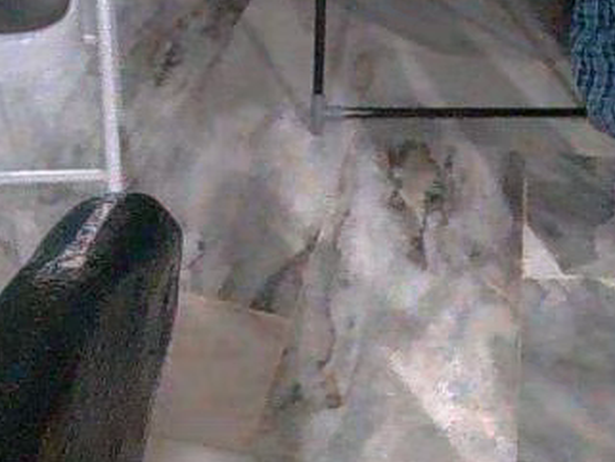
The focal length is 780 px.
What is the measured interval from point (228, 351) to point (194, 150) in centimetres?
38.5

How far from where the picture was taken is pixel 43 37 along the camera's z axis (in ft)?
2.392

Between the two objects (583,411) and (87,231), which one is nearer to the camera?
(87,231)

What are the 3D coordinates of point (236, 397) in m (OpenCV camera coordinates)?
(-0.082, 0.194, 0.919)

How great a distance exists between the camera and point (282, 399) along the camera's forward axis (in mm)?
925

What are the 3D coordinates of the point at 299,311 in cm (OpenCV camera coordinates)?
(-1.0, 10.4, 101.5)

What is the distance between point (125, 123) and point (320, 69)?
0.323 m

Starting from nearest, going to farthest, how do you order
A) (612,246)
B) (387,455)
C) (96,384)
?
(96,384), (387,455), (612,246)

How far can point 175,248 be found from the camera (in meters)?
0.102

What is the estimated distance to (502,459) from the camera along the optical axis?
89.5cm

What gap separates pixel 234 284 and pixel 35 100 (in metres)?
0.501

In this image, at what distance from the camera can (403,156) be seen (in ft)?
4.138

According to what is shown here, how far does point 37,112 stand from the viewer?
1245 millimetres

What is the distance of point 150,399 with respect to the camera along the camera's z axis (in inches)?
3.87

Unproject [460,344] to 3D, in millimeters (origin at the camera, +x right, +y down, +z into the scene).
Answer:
(199, 147, 1002)

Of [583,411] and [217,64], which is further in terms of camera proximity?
[217,64]

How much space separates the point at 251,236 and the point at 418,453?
38.3 cm

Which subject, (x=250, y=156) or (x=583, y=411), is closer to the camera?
(x=583, y=411)

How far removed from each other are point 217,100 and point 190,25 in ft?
0.808

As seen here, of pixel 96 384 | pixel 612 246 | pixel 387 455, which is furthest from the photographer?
pixel 612 246

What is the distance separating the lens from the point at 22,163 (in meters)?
1.160

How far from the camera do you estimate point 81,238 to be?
85 mm

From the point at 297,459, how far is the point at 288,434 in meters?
0.032
